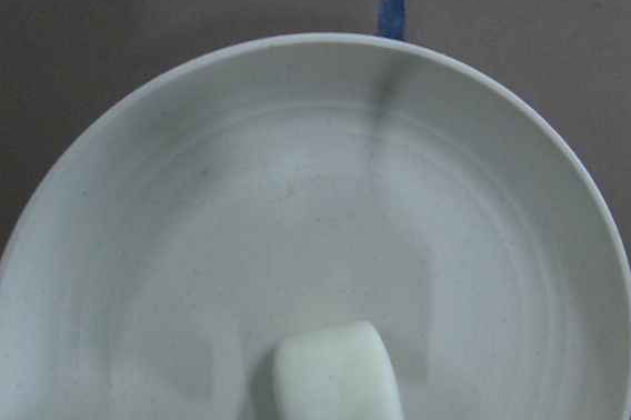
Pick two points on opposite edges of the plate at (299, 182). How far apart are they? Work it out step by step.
Actual size ≈ 20.5 cm
Edge pixels: (12, 236), (618, 236)
Size in the image = 618 - 12 = 606 px
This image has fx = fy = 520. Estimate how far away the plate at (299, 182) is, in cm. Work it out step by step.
Distance = focal length × actual size / size in the image = 520 × 20.5 / 606 = 17.6 cm
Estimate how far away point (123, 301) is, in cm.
18.3
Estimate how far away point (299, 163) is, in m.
0.19
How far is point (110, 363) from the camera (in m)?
0.18
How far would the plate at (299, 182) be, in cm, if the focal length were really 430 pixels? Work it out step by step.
Distance = focal length × actual size / size in the image = 430 × 20.5 / 606 = 14.5 cm
